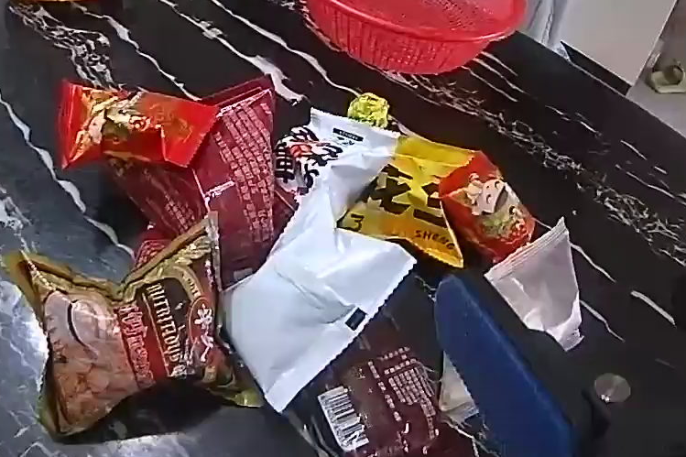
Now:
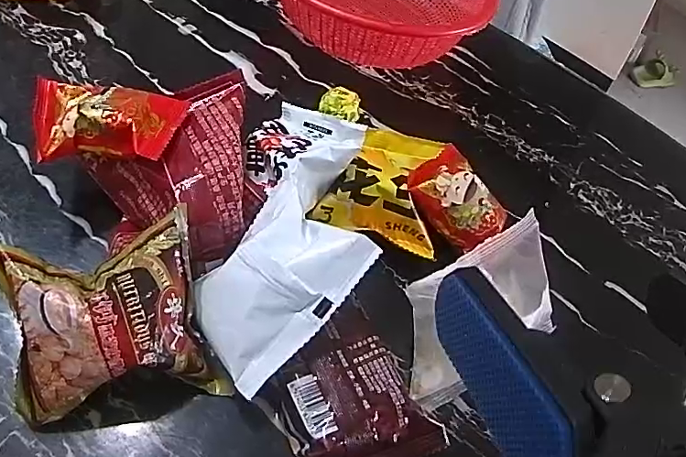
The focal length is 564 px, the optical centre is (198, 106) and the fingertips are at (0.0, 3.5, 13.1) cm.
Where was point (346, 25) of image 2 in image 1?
[373, 29]
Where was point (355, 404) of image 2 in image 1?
[386, 416]
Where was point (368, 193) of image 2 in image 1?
[399, 201]
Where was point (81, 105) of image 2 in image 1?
[108, 110]
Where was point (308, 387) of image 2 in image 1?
[338, 400]
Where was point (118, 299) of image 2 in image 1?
[148, 310]
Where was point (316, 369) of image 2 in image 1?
[346, 381]
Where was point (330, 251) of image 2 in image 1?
[364, 261]
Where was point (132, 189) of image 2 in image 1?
[159, 196]
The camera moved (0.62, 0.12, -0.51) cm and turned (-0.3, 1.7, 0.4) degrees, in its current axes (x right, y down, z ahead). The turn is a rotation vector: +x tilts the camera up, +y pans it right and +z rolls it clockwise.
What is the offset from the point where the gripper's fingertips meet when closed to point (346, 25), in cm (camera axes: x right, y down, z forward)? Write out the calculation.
In image 1: (373, 29)
Lens distortion: too large to triangulate
Depth ≈ 33.3 cm
Right of the camera ≈ 9.0 cm
Down from the camera ≈ -5.0 cm
Offset = (right, down, depth) - fingertips = (9.0, -5.0, 33.3) - (0.0, 3.5, 13.1) = (9.0, -8.5, 20.2) cm
Between the fingers? no
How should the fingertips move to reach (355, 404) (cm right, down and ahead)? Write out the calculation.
In image 1: (386, 416)
Lens distortion: too large to triangulate
Depth ≈ 19.4 cm
Right of the camera ≈ 6.2 cm
Down from the camera ≈ 11.8 cm
Offset = (right, down, depth) - fingertips = (6.2, 11.8, 19.4) - (0.0, 3.5, 13.1) = (6.2, 8.3, 6.3) cm
Between the fingers? no
